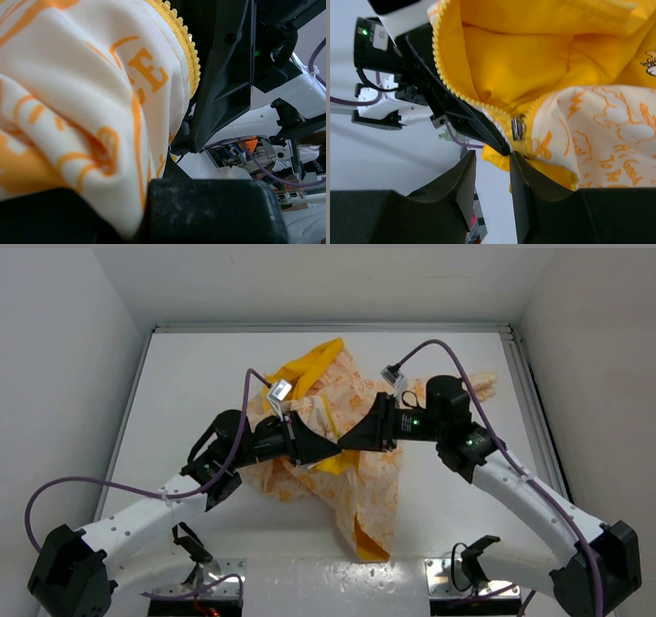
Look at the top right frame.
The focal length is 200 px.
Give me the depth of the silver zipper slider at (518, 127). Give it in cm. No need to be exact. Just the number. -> 14
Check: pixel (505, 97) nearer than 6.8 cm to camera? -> No
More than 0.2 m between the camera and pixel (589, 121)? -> No
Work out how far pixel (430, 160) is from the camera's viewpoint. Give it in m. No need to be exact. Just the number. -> 1.15
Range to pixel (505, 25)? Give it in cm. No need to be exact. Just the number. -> 14
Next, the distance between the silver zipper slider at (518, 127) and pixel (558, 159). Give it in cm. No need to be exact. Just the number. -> 3
